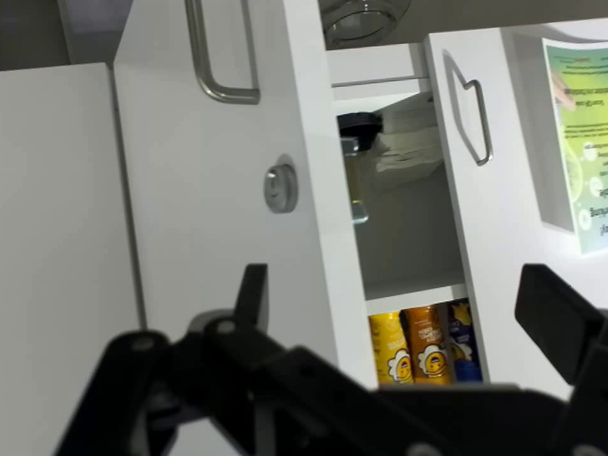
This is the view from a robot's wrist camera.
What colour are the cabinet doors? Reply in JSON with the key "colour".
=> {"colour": "white"}
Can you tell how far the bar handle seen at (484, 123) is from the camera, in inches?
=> 22.8 inches
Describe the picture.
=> A black gripper is in front of a white cabinet with an open door, showing shelves that hold a few colourful containers and a clear item with a black top.
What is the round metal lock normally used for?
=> It is used to keep the cabinet door securely shut.
